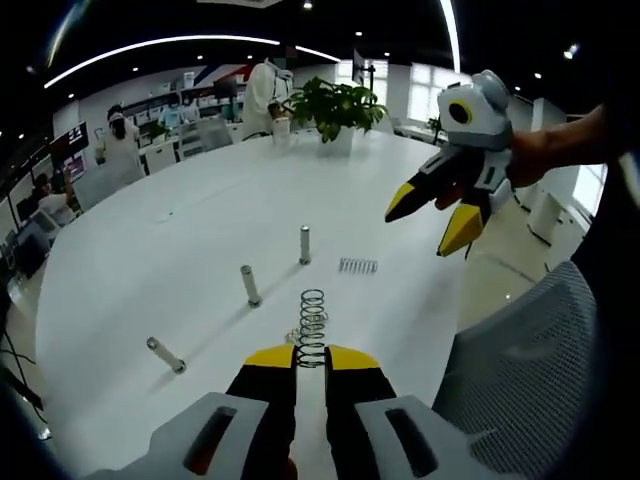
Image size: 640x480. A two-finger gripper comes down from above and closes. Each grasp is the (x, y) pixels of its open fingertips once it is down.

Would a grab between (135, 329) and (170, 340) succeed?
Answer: No

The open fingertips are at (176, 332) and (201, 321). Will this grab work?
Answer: No

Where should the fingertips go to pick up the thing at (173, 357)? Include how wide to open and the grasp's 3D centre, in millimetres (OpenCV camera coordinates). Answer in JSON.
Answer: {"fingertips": [[159, 338], [179, 377]], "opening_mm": 53, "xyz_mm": [-140, 103, 148]}

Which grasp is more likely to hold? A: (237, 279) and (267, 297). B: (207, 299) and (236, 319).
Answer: A

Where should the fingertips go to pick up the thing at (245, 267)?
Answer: [[229, 285], [275, 291]]

